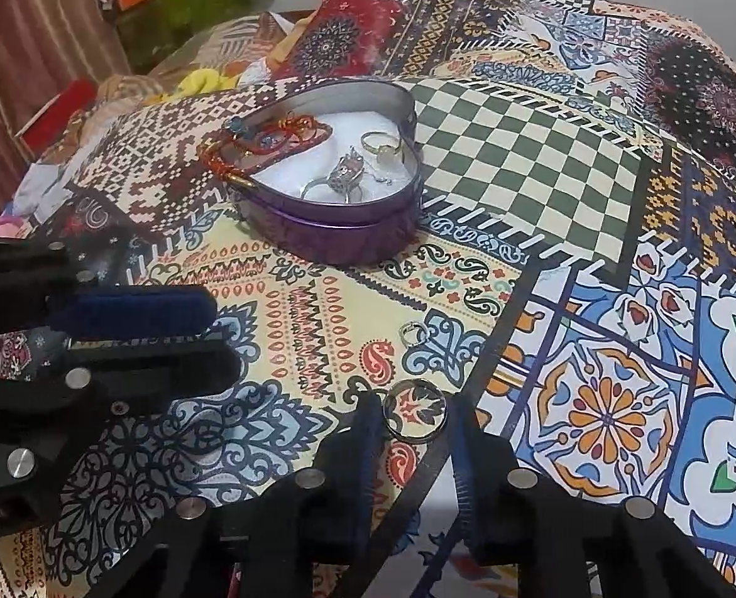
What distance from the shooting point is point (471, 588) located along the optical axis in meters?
0.08

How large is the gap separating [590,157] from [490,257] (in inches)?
3.84

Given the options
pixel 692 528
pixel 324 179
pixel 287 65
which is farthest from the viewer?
pixel 287 65

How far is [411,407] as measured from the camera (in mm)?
123

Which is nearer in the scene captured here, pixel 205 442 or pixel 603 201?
pixel 205 442

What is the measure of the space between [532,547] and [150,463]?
0.12 meters

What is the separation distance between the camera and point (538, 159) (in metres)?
0.18

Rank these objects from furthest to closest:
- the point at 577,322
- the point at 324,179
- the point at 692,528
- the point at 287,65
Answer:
the point at 287,65, the point at 324,179, the point at 577,322, the point at 692,528

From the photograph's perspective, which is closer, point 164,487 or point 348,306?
point 164,487

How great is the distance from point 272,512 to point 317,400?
0.06 metres

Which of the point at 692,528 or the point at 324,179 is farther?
the point at 324,179

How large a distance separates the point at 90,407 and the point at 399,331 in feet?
0.34

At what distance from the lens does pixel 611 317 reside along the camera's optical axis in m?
0.13

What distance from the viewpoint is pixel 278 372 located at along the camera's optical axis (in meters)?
0.13

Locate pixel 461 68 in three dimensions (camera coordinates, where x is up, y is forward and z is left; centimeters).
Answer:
(24.5, 34.9, -9.2)

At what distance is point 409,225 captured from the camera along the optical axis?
15.7 cm

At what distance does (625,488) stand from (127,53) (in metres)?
2.01

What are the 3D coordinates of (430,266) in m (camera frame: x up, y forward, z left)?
(0.014, 0.158, -0.025)

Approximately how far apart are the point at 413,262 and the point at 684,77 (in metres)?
0.54

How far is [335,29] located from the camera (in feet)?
1.50

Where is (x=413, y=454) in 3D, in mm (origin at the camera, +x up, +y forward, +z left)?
(-48, 113, -13)

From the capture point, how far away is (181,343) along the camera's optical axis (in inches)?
4.04

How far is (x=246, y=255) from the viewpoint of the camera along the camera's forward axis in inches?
6.55
